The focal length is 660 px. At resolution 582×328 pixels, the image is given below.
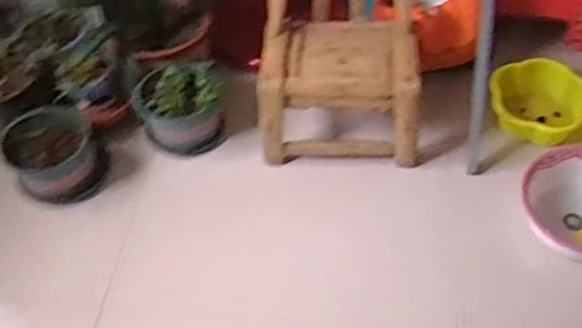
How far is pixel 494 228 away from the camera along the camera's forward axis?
1.537 m

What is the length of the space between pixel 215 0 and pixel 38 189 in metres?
0.647

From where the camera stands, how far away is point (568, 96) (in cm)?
162.1

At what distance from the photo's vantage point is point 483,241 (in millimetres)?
1535

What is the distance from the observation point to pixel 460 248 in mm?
1547

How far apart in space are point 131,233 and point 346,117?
2.137 ft

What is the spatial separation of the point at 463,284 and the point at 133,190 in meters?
0.880

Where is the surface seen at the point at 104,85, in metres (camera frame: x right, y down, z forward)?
(-0.454, -0.192, 1.676)

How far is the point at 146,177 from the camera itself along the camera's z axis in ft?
5.789

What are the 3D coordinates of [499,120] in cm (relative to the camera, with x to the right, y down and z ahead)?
(51.5, -10.8, 160.1)

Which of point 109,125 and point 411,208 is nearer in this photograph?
point 411,208

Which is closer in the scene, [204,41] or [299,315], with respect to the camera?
[299,315]

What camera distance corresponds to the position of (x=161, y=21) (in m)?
1.747

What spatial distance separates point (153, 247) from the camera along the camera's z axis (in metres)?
1.803

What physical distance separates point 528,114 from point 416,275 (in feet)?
1.695

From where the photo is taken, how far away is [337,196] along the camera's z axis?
165.1 centimetres

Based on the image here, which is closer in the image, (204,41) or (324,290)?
(324,290)

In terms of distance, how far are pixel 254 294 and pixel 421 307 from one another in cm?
39.4

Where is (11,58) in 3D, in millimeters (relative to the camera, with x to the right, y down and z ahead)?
(-710, -270, 1771)

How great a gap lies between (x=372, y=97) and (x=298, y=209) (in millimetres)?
367

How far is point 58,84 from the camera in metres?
1.690
